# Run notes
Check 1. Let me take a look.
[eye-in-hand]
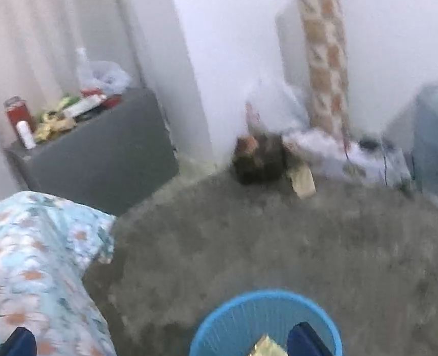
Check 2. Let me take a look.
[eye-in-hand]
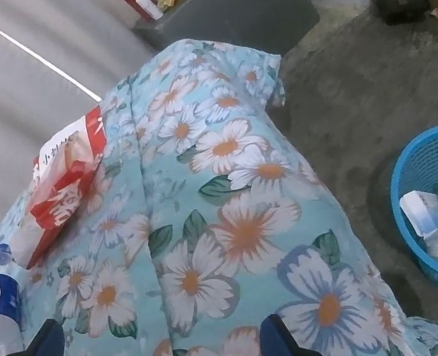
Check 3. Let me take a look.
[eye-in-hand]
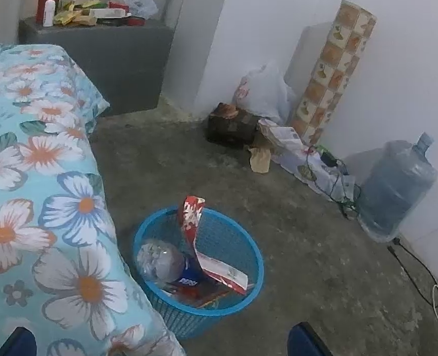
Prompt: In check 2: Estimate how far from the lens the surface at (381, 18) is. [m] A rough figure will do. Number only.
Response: 0.95

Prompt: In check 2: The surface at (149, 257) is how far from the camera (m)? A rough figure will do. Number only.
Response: 0.23

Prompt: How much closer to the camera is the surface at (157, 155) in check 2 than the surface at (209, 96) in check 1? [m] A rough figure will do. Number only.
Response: 0.92

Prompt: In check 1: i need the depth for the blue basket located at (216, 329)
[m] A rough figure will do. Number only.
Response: 0.52

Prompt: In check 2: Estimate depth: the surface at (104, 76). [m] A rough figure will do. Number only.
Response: 1.10

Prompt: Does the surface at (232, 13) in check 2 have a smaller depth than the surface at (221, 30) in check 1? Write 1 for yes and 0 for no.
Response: 1

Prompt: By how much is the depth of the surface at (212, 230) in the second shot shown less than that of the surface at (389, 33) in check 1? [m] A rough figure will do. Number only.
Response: 0.81

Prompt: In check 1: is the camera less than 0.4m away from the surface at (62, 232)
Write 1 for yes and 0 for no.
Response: 0

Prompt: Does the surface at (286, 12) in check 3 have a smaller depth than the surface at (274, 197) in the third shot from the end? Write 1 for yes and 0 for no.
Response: 0

